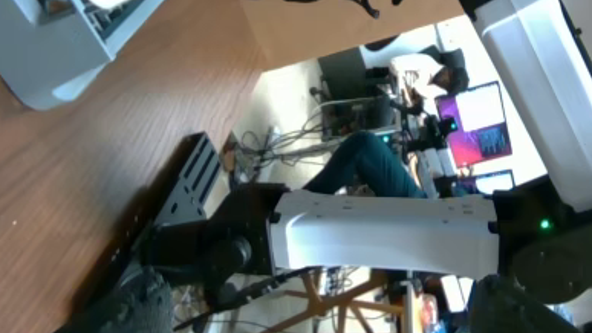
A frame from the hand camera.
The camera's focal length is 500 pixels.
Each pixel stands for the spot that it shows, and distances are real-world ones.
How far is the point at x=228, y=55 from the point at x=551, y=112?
They're about 60.5 cm apart.
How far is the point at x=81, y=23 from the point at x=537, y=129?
They're about 34.6 cm apart.
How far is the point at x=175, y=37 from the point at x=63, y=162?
They're about 28.7 cm apart.
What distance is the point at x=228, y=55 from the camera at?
Roughly 84.1 cm.
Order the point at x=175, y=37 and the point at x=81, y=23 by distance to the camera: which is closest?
The nearer one is the point at x=81, y=23.
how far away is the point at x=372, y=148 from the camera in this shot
It's 194.3 cm away.
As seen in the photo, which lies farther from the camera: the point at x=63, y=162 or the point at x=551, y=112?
the point at x=63, y=162
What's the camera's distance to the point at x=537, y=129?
About 34.3 cm.
